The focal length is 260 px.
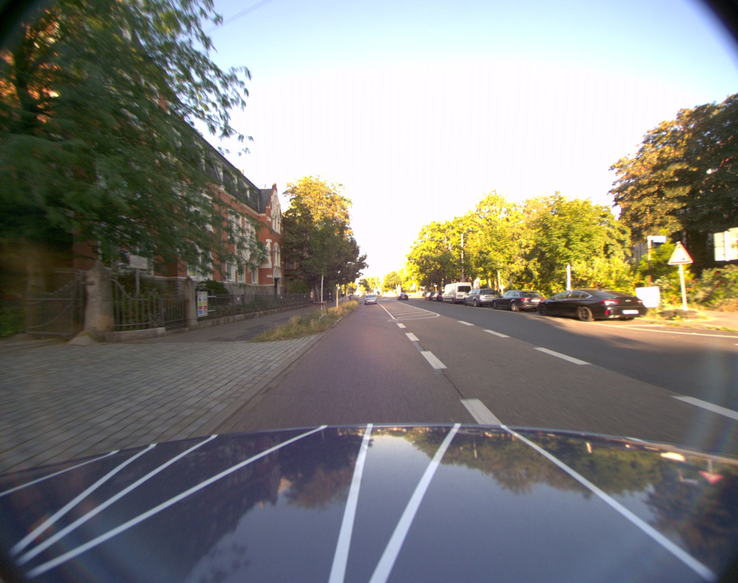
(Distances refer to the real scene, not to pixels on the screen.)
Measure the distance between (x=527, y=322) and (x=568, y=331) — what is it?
2159 millimetres

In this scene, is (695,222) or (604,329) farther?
(695,222)

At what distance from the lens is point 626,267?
56.0ft

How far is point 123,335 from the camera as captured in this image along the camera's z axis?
8.02m

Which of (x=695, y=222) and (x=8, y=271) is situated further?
(x=695, y=222)

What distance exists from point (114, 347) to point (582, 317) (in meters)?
16.9

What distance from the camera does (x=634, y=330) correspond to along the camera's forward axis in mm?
8312

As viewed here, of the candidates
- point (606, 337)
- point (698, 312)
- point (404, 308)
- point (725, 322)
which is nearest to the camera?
point (606, 337)

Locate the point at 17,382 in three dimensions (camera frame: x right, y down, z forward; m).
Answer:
(-6.20, 1.55, 4.55)

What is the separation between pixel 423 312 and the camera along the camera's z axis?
16.6 meters

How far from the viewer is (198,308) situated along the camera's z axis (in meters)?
10.3

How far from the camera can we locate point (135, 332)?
8.13 m

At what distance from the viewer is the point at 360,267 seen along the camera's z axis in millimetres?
26325

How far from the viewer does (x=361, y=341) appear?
8.53 metres

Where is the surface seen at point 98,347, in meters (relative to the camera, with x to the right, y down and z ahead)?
(-7.69, 1.50, 7.34)

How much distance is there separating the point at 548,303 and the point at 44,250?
839 inches

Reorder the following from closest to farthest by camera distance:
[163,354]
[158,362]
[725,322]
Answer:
[158,362] → [163,354] → [725,322]

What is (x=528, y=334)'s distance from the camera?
8.04 meters

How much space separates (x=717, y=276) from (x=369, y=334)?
16.0 m

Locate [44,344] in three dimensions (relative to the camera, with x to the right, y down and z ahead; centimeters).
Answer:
(-942, 144, 749)

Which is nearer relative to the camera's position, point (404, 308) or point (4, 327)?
point (4, 327)

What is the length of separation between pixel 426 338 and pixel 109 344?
9.28 m

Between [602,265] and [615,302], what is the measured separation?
9.68 m
